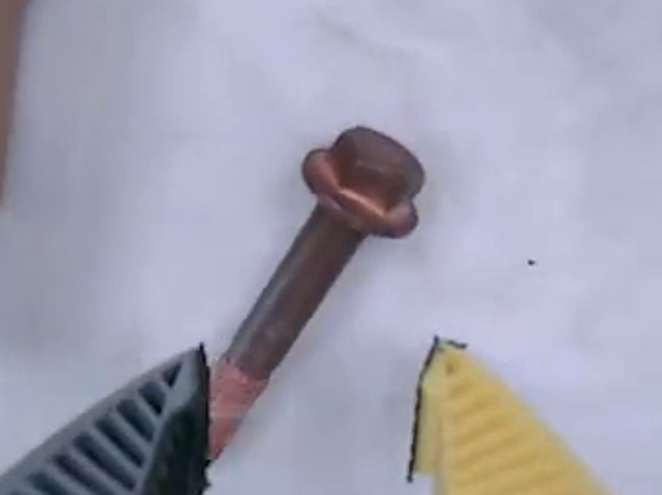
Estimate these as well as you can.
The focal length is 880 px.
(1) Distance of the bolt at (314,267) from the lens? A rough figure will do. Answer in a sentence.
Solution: In camera coordinates, the bolt at (314,267) has a depth of 15 cm.
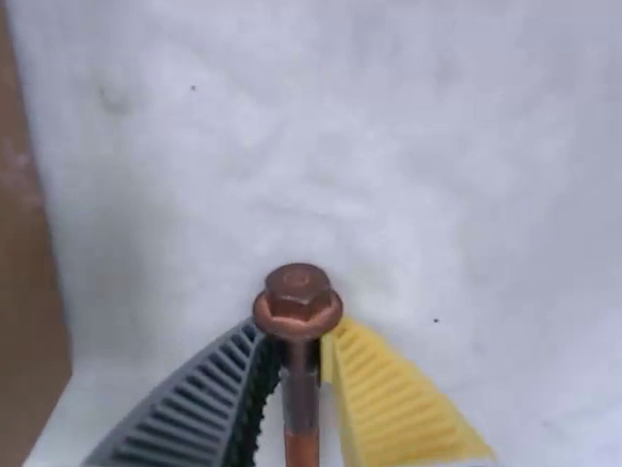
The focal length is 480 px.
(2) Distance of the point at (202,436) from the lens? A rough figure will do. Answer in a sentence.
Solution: In camera coordinates, the point at (202,436) has a depth of 8 cm.
